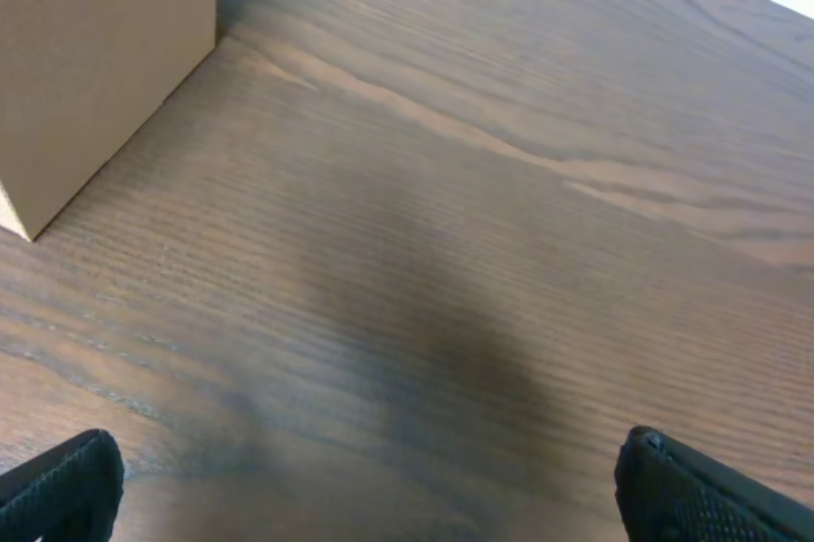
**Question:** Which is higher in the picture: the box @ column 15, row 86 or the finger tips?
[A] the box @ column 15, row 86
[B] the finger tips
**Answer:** [A]

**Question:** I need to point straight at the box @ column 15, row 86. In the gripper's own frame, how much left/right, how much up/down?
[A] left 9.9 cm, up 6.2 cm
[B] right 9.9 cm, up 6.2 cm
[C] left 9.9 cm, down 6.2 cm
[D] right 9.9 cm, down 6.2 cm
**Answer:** [A]

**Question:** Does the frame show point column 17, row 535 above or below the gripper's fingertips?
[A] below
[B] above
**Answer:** [A]

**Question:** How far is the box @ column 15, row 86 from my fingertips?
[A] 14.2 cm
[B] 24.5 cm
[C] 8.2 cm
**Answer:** [A]

